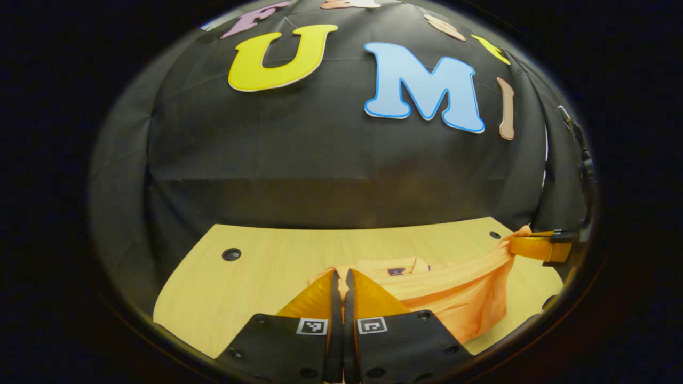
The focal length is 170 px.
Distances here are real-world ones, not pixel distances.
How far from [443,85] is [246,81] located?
57.6 centimetres

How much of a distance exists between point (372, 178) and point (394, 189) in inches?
2.92

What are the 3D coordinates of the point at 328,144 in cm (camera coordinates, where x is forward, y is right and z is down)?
(40.8, -3.4, -14.9)

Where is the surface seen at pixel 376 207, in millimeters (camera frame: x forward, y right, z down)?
(481, 101, 33)

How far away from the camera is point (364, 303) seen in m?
0.085

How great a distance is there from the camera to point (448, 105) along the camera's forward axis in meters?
0.358

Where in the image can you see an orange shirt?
(453, 290)

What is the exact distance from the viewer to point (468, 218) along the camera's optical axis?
55.4cm

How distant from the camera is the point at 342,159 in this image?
16.62 inches

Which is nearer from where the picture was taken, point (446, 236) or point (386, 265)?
point (386, 265)

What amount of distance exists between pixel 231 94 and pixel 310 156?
0.340 meters

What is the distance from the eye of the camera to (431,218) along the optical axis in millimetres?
525

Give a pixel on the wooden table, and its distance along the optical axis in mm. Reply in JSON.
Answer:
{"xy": [240, 288], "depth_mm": 264}

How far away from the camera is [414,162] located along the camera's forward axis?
433mm

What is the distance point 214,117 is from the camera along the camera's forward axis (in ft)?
1.129

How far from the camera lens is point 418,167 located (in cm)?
43.9

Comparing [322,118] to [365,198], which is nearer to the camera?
[322,118]

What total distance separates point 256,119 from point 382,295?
1.581 ft
